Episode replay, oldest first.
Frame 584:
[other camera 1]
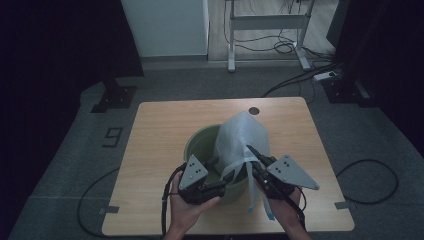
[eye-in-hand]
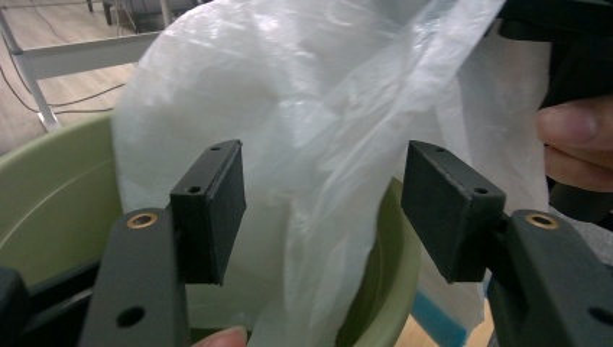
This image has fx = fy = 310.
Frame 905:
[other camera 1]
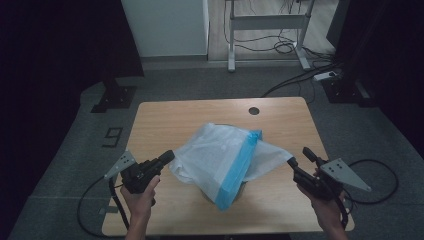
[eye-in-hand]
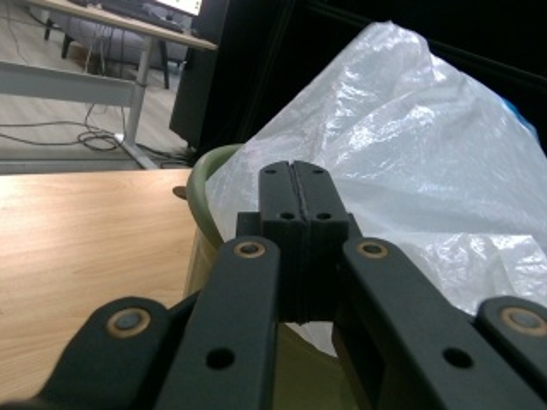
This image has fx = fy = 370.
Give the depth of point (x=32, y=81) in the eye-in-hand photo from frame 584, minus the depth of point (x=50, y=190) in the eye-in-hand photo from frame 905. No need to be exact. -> 3 feet
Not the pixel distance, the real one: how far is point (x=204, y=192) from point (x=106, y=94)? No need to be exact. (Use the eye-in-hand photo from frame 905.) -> about 7 feet
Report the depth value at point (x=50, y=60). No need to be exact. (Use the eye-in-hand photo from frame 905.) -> about 10 feet
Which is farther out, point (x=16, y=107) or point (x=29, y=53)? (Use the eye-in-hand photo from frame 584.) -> point (x=16, y=107)
